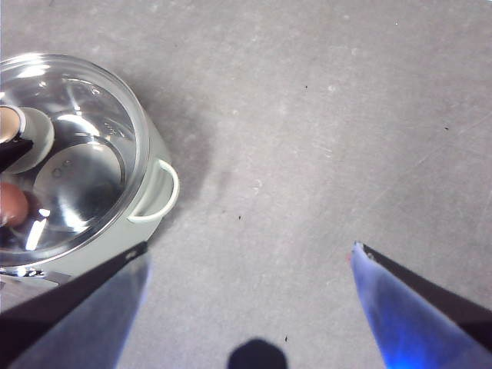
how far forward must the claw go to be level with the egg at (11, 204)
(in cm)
Close to 24.6 cm.

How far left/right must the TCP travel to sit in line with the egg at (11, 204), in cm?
That's 27.3 cm left.

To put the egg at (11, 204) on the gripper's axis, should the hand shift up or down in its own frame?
Shift down.

